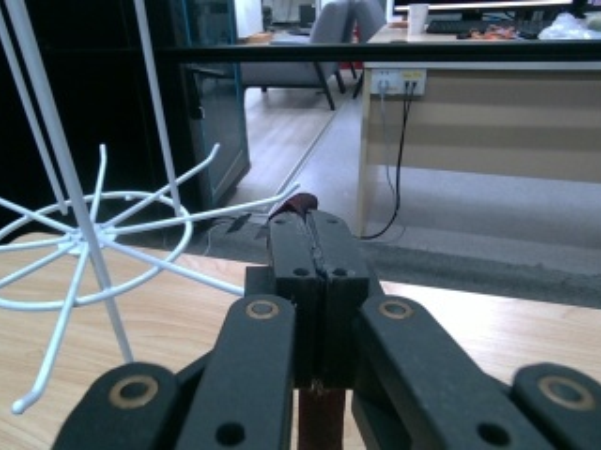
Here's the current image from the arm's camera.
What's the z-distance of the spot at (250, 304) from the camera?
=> 0.073 m.
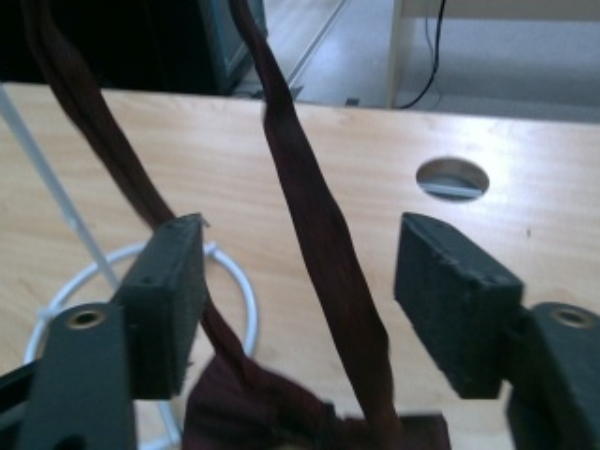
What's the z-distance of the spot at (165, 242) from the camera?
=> 0.083 m.
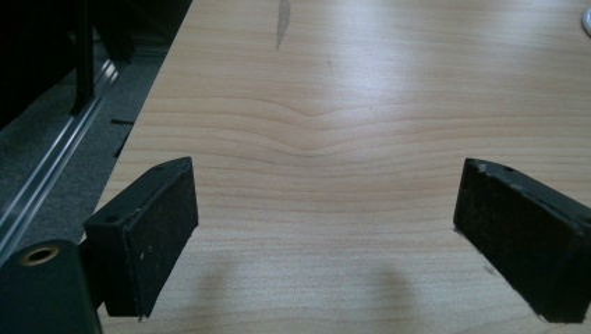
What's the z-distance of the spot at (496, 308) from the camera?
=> 0.115 m.
